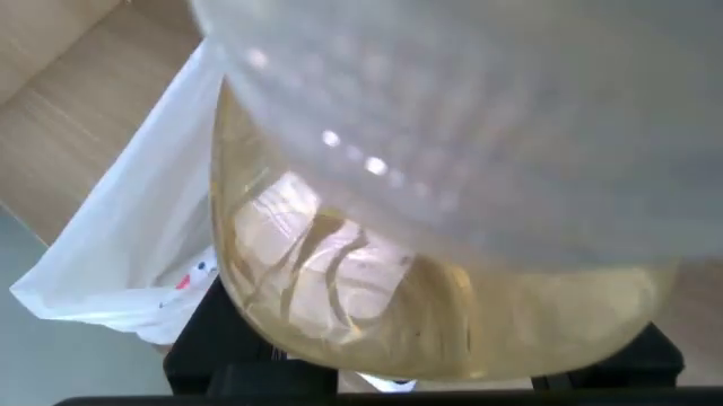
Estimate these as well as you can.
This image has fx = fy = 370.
* **3D dist pixel x=124, y=243 to pixel x=29, y=31:** 15.4 in
* **front-most of pixel x=73, y=138, pixel x=124, y=243:** pixel x=124, y=243
* **measured distance pixel x=86, y=89 to pixel x=58, y=131:** 2.9 in
* **which nearer pixel x=86, y=89 or pixel x=180, y=117:** pixel x=180, y=117
* **straight-line distance pixel x=34, y=72 to pixel x=180, y=117:** 14.1 in
* **pixel x=29, y=31 depth (from camera):** 19.7 in
